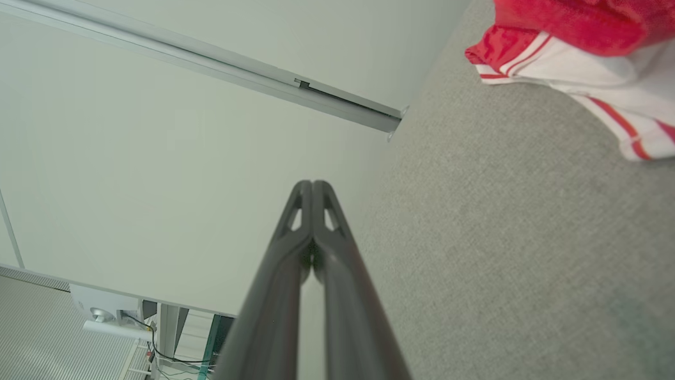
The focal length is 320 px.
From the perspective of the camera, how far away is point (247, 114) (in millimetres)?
744

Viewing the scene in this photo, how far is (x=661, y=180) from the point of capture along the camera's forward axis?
136mm

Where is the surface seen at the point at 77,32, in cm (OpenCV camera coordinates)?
(-54.7, -32.9, 59.7)

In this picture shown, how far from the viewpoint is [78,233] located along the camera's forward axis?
970mm

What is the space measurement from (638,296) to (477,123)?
0.159 metres

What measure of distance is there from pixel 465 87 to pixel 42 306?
272.7 centimetres

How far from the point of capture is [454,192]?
26.4 cm

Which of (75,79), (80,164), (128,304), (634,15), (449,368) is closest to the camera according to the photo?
(634,15)

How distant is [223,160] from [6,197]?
0.703 metres

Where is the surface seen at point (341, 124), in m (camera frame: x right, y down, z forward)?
(0.008, -0.162, 0.777)

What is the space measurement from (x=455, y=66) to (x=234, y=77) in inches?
20.16

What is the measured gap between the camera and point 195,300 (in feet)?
4.034

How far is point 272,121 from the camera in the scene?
76.0 centimetres

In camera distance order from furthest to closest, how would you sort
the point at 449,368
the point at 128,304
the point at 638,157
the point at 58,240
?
the point at 128,304 > the point at 58,240 > the point at 449,368 > the point at 638,157

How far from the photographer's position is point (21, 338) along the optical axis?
1.769 metres

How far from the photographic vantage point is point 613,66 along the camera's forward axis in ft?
0.485

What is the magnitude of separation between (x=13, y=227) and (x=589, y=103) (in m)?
1.438

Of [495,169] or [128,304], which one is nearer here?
[495,169]

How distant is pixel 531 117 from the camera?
0.208 m

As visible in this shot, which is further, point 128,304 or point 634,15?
point 128,304

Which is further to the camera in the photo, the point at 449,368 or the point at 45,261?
the point at 45,261

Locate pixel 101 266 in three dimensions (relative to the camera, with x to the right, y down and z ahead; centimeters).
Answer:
(-84.5, 27.5, 107.5)

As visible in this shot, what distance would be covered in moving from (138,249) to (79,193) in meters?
0.264
